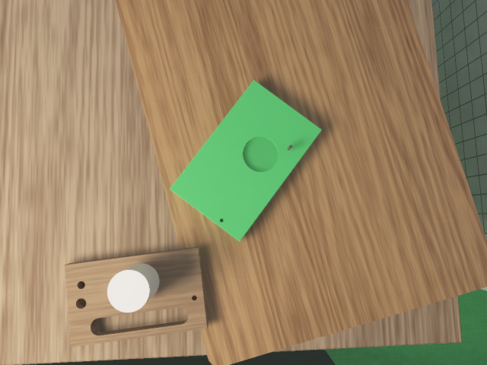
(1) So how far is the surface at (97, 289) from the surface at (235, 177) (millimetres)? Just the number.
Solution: 207
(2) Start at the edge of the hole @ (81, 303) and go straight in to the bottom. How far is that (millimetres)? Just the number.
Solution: 11
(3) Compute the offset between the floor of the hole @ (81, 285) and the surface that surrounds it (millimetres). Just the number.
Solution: 13
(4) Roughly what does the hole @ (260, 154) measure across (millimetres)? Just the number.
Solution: 44
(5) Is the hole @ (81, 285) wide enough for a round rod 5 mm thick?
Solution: Yes
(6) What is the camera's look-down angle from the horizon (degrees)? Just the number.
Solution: 84
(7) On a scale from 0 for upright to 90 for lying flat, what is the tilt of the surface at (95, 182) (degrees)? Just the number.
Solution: 90
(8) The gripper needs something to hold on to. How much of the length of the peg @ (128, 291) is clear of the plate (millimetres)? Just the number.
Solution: 51
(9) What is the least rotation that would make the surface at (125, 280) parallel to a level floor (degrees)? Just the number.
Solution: 0
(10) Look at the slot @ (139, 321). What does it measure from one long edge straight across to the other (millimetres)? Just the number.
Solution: 20
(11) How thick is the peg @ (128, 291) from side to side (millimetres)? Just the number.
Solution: 43
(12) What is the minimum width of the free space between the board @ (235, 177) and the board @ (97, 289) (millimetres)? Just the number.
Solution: 35
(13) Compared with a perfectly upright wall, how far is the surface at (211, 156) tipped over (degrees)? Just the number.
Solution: 90
